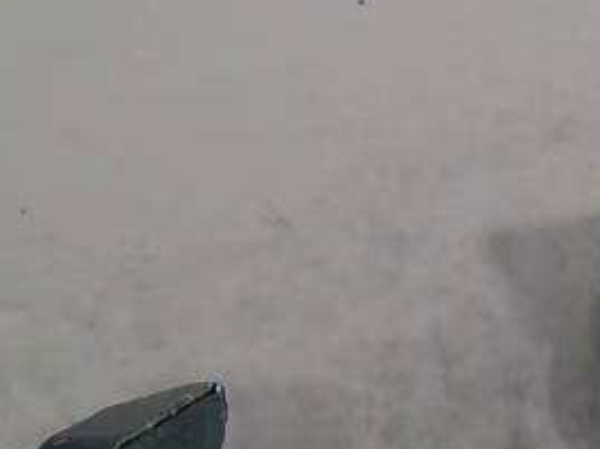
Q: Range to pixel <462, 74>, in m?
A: 0.338 meters
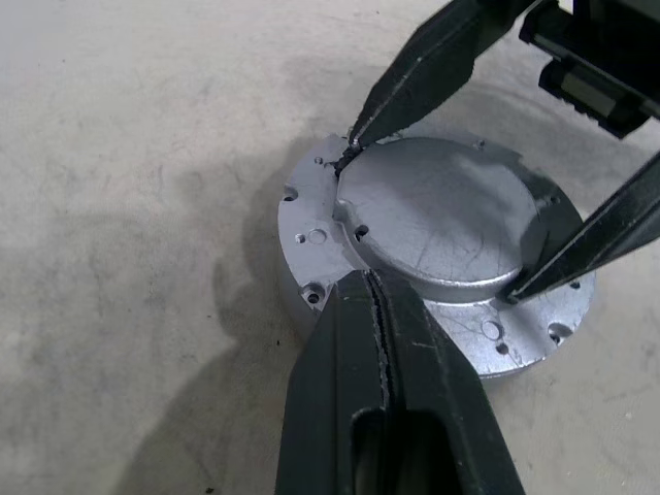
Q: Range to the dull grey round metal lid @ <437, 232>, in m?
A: 0.110 meters
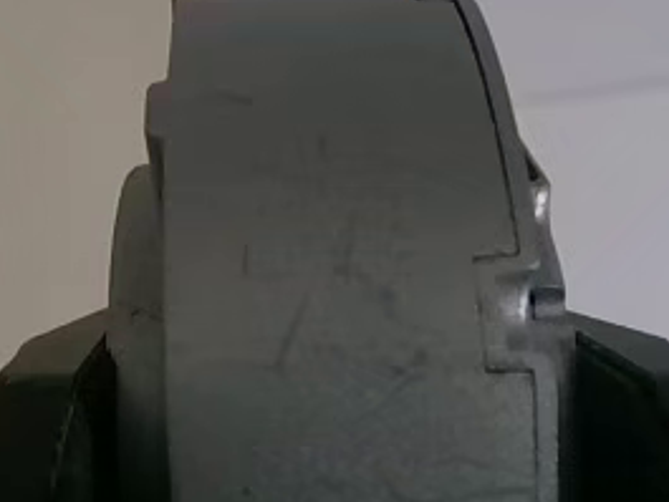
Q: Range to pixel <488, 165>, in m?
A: 0.085 meters
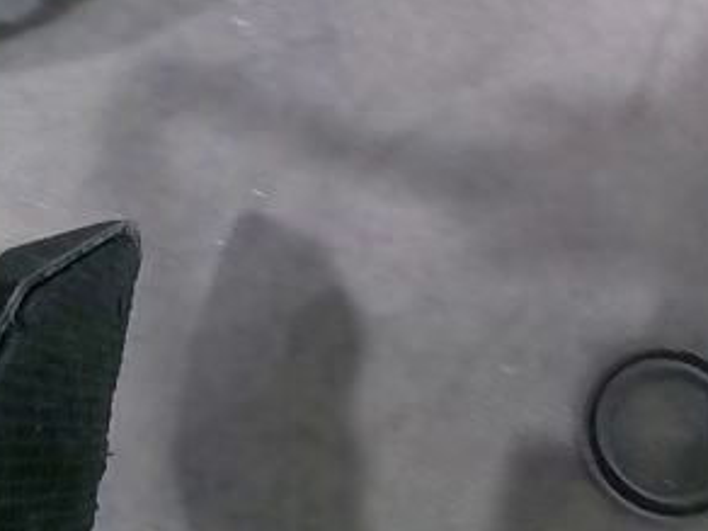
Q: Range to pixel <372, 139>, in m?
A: 0.129 meters
